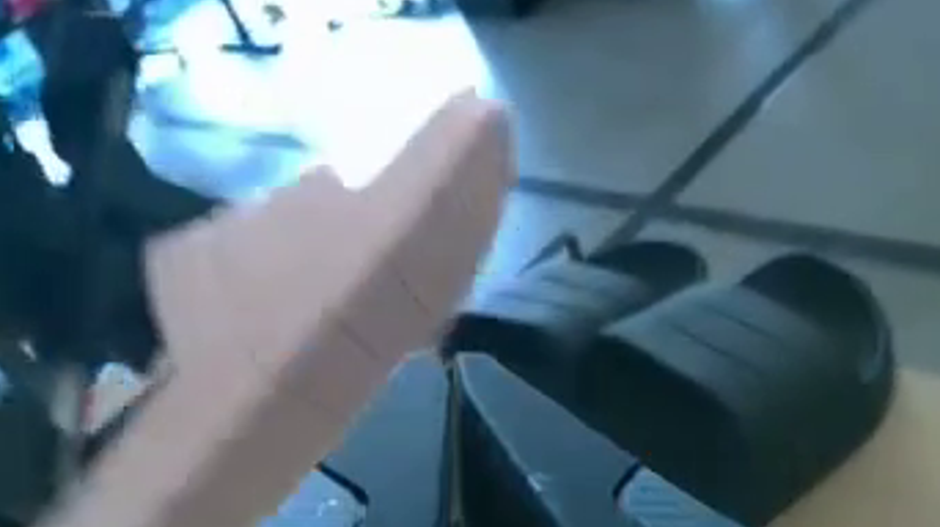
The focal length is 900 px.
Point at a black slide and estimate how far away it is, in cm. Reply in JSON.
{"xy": [737, 380], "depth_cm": 35.2}
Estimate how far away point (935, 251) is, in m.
1.91
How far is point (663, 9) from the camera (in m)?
3.46
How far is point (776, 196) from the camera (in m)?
2.27
